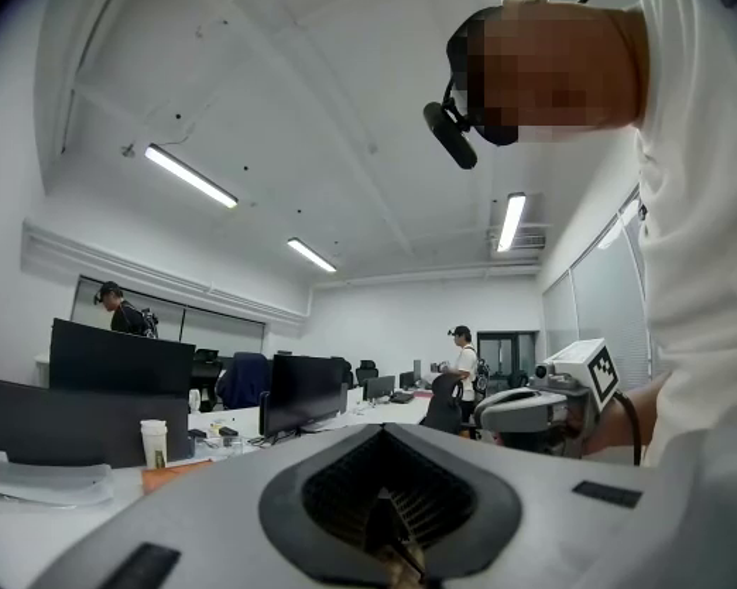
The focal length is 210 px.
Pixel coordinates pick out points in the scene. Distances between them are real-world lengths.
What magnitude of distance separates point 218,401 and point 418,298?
152.84 inches

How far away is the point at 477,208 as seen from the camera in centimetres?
311.3

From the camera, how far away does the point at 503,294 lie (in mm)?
3599

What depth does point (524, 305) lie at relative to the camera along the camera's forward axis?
11.096 ft

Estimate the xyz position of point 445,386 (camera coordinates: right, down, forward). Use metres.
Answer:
(0.430, 0.511, 1.075)

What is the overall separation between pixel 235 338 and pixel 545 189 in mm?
6120

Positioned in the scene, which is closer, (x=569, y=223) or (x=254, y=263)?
(x=569, y=223)

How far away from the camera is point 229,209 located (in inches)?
125.42

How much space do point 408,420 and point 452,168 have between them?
2.984 m

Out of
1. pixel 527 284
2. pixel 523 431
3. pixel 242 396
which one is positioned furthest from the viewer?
pixel 527 284

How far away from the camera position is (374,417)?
1519 millimetres

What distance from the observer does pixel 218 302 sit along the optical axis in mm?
3266

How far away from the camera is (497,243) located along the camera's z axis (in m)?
3.069

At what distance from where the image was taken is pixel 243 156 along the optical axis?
2332mm

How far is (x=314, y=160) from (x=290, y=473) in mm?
3114

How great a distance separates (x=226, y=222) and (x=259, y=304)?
162.9cm

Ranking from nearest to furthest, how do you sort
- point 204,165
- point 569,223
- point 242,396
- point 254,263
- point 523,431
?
1. point 523,431
2. point 242,396
3. point 569,223
4. point 204,165
5. point 254,263

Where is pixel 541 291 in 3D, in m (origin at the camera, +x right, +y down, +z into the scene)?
(3.058, -0.112, 3.126)

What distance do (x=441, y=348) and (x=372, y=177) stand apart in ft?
10.096

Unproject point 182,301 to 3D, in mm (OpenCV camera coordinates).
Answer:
(-3202, 53, 3053)

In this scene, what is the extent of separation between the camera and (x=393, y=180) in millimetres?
2814

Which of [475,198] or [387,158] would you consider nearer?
[387,158]

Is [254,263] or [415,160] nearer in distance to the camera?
[415,160]
